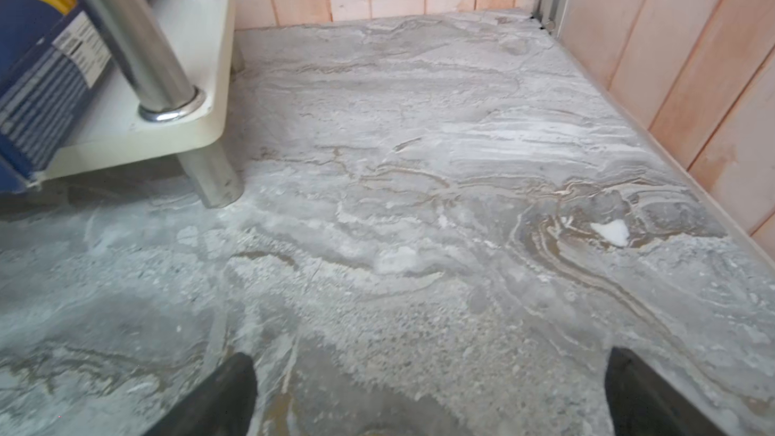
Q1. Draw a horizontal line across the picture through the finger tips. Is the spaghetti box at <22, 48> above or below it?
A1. above

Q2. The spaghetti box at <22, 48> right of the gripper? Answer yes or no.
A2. no

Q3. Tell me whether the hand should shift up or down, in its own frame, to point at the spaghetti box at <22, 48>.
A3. up

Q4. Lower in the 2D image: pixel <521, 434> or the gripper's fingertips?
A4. pixel <521, 434>

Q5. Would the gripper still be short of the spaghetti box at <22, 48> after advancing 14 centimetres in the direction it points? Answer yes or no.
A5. no

